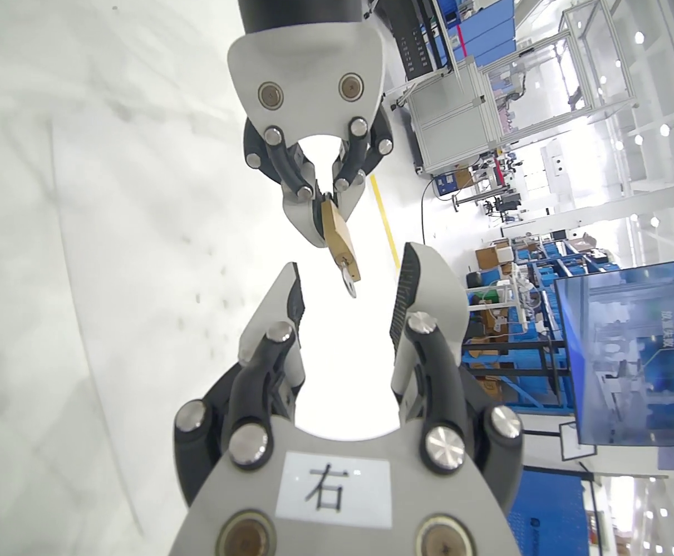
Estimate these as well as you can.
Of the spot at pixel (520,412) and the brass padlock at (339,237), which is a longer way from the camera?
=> spot at pixel (520,412)
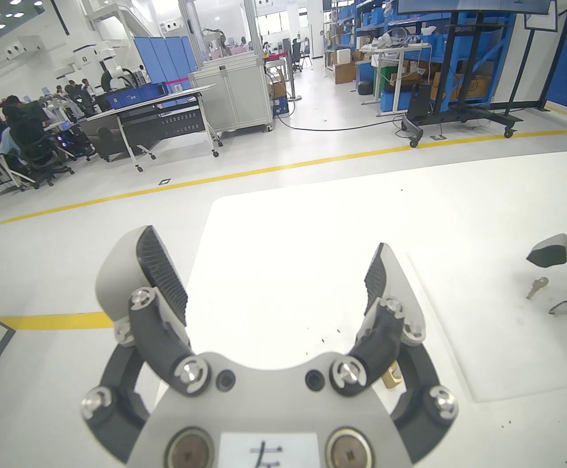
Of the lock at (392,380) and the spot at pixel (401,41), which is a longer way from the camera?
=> spot at pixel (401,41)
